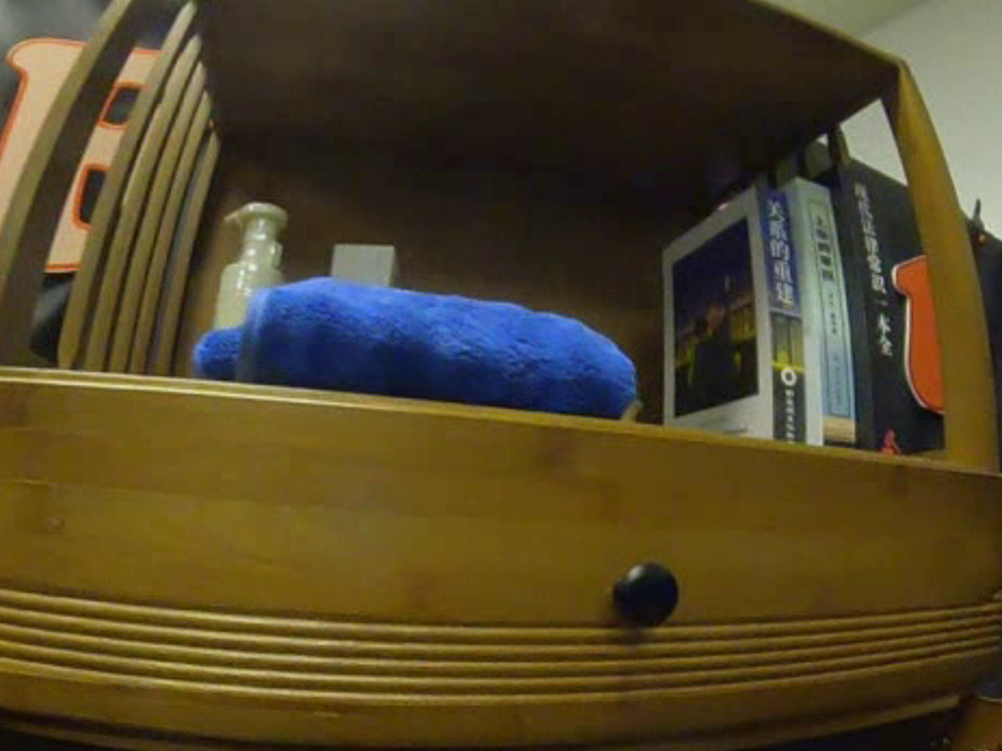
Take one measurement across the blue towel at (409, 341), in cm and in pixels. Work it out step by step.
True size ~ 17.1 cm
Endpoints: (243, 325), (631, 364)
Size in the image = sqrt((631 - 243)**2 + (364 - 325)**2) = 390 px
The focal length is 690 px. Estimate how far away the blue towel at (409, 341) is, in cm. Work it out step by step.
Depth = focal length * true size / size in the image = 690 * 17.1 / 390 = 30.3 cm
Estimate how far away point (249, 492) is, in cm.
23.2
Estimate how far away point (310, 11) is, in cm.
41.4
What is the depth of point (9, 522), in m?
0.213
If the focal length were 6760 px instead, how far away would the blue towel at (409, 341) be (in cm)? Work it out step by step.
Depth = focal length * true size / size in the image = 6760 * 17.1 / 390 = 296.4 cm
